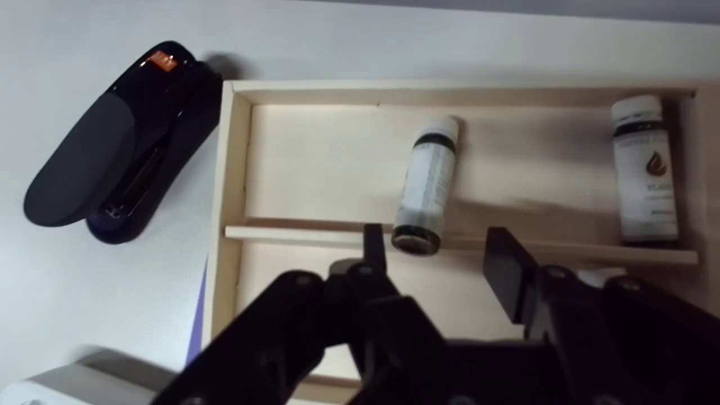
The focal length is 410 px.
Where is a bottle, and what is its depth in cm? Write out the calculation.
Position in the image: (428, 178)
Opposite edges: (405, 180), (449, 189)
Size in pixels = sqrt((449 - 405)**2 + (189 - 180)**2) = 45 px
Actual size ~ 2.4 cm
Distance from the camera = focal length * actual size / size in pixels = 410 * 2.4 / 45 = 21.9 cm
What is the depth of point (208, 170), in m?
0.271
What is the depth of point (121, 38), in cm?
28.9
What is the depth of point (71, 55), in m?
0.293
